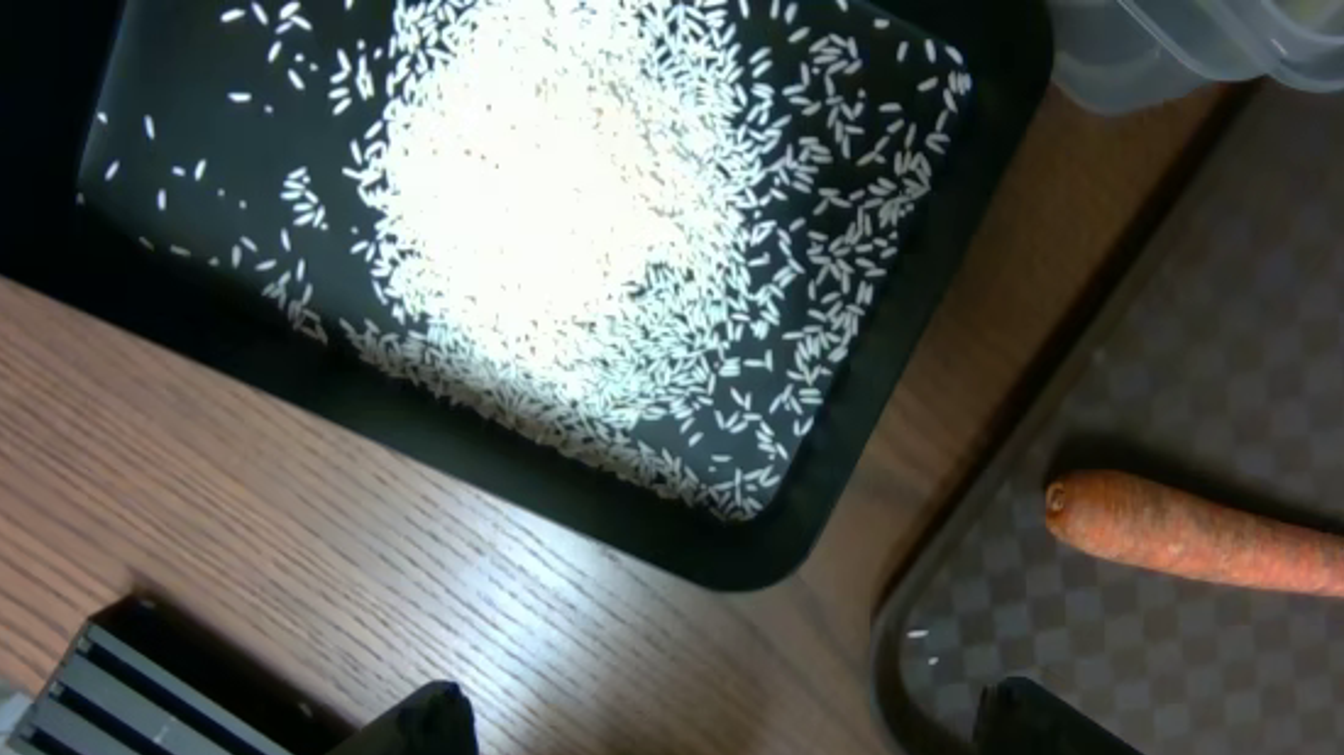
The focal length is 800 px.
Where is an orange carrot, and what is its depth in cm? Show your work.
Position in the image: (1122, 516)
Edges: (1225, 583), (1243, 512)
Size in the image = sqrt((1243 - 1225)^2 + (583 - 512)^2) = 73 px
True size: about 2.3 cm
Depth = focal length * true size / size in the image = 800 * 2.3 / 73 = 25.2 cm
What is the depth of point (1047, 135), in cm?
24.8
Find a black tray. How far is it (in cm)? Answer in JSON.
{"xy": [20, 59], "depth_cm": 22.4}
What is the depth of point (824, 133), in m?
0.246
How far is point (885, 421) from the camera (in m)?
0.266
